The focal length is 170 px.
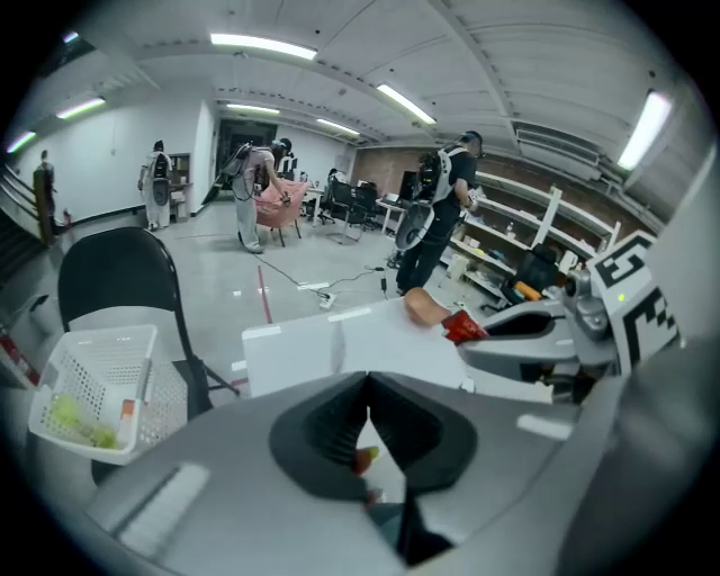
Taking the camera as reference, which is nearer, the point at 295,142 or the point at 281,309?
the point at 281,309

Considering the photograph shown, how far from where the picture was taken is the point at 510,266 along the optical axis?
2274 millimetres

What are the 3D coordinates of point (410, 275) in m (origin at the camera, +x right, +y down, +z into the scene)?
(0.455, -0.131, 1.715)

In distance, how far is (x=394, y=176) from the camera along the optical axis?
4457mm

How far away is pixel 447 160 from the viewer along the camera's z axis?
41.22 inches

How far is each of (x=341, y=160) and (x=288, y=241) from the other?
15.081 feet

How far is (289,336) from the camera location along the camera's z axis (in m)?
0.527

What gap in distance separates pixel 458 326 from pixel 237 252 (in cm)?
230.2

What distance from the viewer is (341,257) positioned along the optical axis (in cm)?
230.3

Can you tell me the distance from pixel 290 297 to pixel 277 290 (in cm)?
15.3

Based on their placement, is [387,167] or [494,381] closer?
[494,381]

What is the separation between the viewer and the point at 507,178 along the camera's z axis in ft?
7.476

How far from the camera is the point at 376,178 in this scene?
16.486 feet

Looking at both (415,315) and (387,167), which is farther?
(387,167)

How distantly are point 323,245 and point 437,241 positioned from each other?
1728mm

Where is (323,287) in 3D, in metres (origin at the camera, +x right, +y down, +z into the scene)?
(-0.405, -0.003, 1.584)

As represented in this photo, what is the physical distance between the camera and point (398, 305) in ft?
2.805

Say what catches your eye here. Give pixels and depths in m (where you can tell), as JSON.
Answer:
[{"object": "hall", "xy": [253, 190]}, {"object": "table", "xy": [374, 353], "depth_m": 0.563}]
